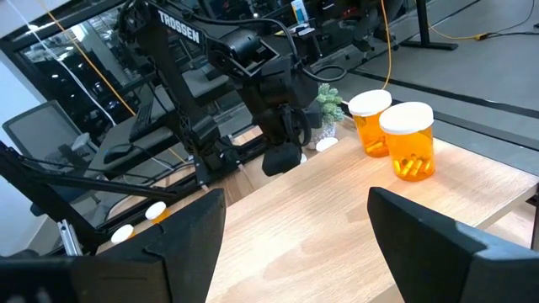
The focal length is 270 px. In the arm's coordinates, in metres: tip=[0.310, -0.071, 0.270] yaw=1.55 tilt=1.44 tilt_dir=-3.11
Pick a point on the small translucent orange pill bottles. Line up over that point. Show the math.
Small translucent orange pill bottles: pixel (408, 140)
Spot straight below the gripper: below the image
Offset right in the image ≈ 0.084 m
Offset up in the image ≈ 0.131 m
Image right, in the arm's axes = (cos(yaw), sin(yaw)) = (cos(1.55), sin(1.55)) = (0.021, 1.000)
Image up, in the arm's axes = (-sin(yaw), cos(yaw)) = (-1.000, 0.021)
Move = offset right × image right + offset up × image up = 0.084 × (0.021, 1.000) + 0.131 × (-1.000, 0.021) = (-0.129, 0.087) m
Goal = tip + move = (0.310, -0.071) + (-0.129, 0.087) = (0.181, 0.016) m
Length of the move = √((-0.129)² + 0.087²) = 0.156 m
Lined up to begin with (within 0.02 m)? 0.156 ≥ 0.02, so no
